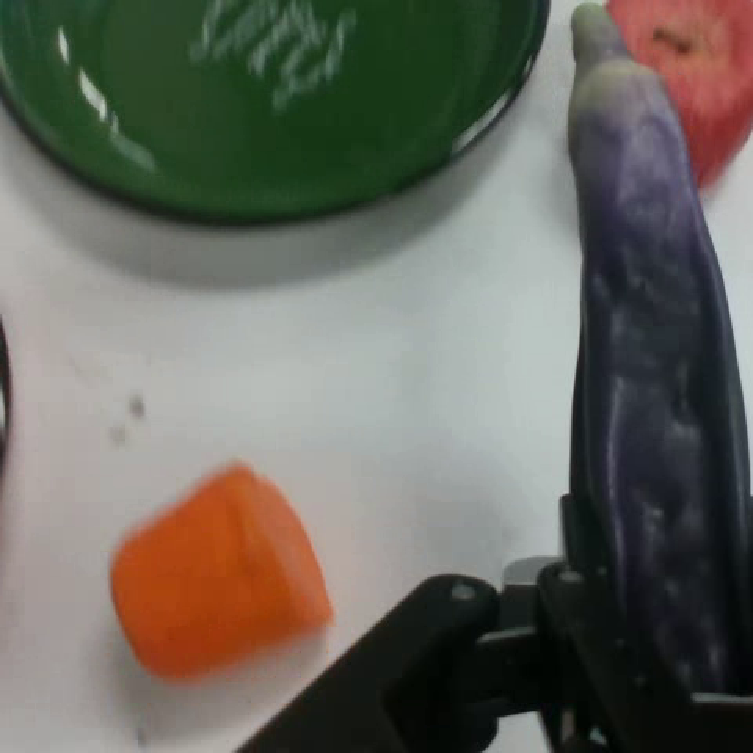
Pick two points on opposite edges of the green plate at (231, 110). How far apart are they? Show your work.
Actual span: about 18.0 cm
Opposite edges: (13, 110), (504, 110)
Span in the image = 504 - 13 = 491 px
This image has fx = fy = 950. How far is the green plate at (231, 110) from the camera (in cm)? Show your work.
Distance from the camera = focal length * actual span / span in the image = 950 * 18.0 / 491 = 34.8 cm
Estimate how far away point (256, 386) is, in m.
0.35
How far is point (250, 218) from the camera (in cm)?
35.4
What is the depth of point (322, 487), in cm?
33.7
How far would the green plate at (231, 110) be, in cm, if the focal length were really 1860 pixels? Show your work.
Distance from the camera = focal length * actual span / span in the image = 1860 * 18.0 / 491 = 68.2 cm
